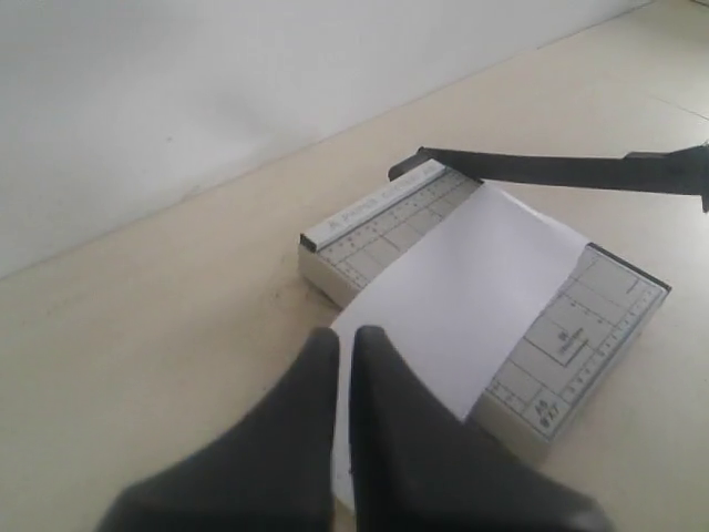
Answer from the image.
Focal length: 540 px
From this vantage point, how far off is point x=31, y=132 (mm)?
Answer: 390mm
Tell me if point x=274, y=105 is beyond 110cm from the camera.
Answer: no
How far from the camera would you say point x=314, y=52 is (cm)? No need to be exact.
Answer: 53cm
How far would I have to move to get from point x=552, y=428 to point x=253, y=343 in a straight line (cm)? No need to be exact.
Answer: 21cm
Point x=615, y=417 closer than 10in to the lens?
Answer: no
